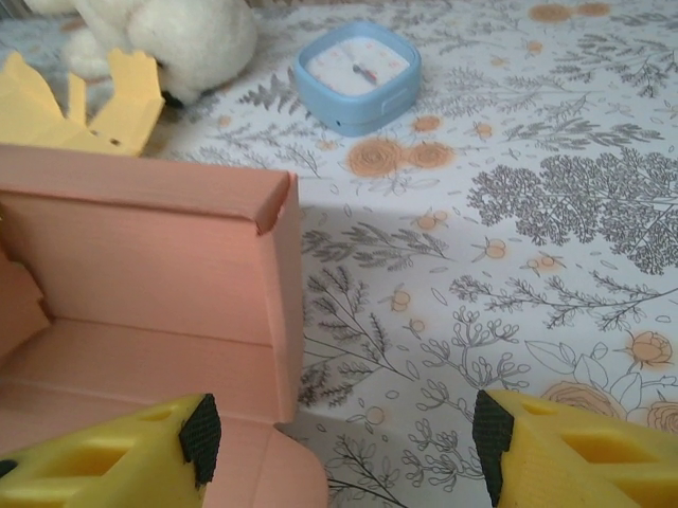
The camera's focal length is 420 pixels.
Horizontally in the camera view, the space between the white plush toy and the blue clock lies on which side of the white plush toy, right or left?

right

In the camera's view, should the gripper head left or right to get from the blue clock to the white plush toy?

left

